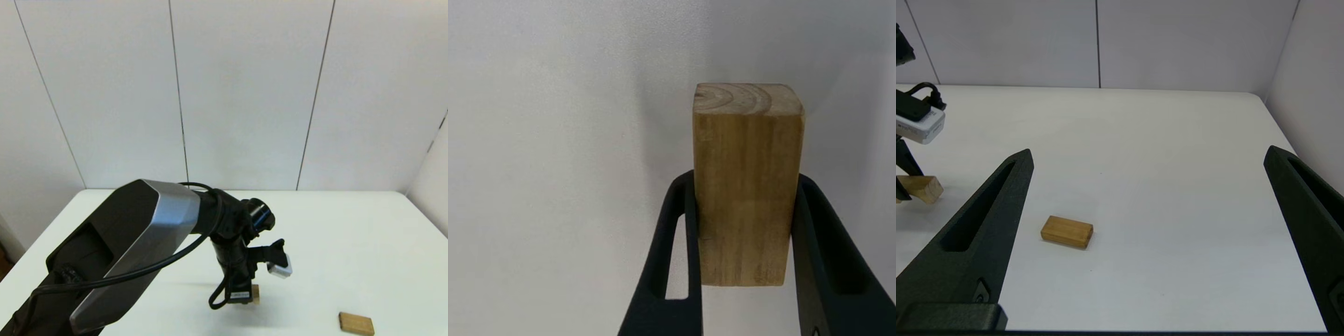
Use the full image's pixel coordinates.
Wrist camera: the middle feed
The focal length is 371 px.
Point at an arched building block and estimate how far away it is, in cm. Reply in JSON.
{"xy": [748, 183], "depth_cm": 10.2}
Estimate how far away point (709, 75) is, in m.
0.13
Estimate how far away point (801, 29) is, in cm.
11.9
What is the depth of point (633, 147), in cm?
13.9
